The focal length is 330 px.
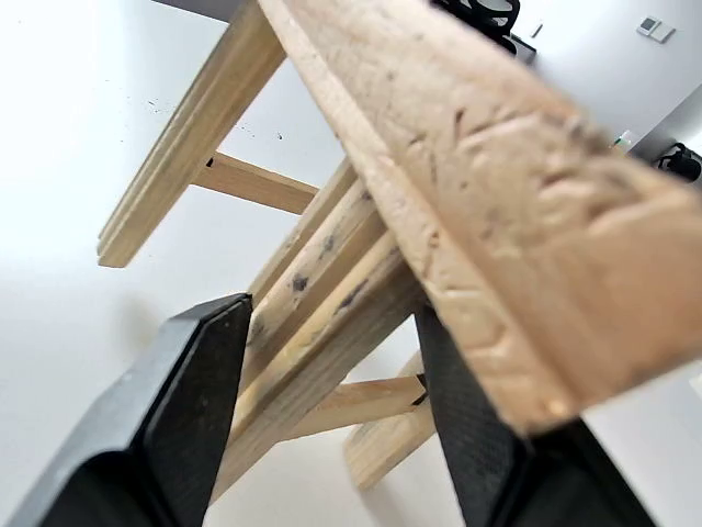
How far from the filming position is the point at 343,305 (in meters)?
0.09

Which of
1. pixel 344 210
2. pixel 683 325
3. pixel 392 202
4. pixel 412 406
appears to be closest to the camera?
pixel 683 325

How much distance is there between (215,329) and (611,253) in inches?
3.02

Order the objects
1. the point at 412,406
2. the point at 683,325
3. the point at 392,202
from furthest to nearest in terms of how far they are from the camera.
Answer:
the point at 412,406 > the point at 392,202 > the point at 683,325

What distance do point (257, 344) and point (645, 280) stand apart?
94 millimetres

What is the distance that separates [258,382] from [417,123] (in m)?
0.08

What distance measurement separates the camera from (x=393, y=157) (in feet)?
0.22

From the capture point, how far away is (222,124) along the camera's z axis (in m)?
0.15

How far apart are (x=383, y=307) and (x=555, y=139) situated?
0.05 meters

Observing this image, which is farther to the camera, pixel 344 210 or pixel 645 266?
pixel 344 210

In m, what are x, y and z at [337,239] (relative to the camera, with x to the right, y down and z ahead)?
(-0.002, -0.012, 0.092)

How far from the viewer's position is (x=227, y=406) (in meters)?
0.08

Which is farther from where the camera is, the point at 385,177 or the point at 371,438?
the point at 371,438

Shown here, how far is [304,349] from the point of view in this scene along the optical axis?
0.300 ft

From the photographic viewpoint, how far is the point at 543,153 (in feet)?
0.19

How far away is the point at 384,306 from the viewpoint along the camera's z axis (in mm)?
84

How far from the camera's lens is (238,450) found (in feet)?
0.35

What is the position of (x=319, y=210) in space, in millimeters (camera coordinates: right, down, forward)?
(-8, -22, 103)

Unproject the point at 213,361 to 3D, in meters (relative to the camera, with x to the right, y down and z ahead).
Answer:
(-0.030, 0.018, 0.075)

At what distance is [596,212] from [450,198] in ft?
0.08

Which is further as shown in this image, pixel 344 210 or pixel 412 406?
pixel 412 406

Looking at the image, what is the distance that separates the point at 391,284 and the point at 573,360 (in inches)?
1.54

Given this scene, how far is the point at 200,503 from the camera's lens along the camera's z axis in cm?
6.9
